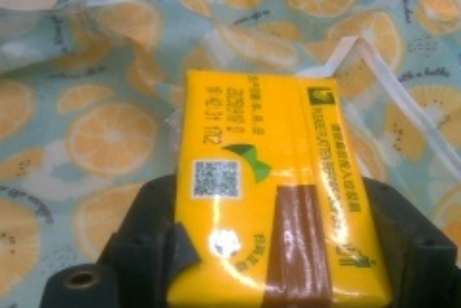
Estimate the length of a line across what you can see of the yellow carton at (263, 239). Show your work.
Physical size ≈ 3.6 cm
Endpoints: (191, 239), (375, 239)
Apparent size = 375 - 191 = 184 px
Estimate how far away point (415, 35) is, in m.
0.260
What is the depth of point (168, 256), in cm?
7.6
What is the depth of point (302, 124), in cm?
10.0
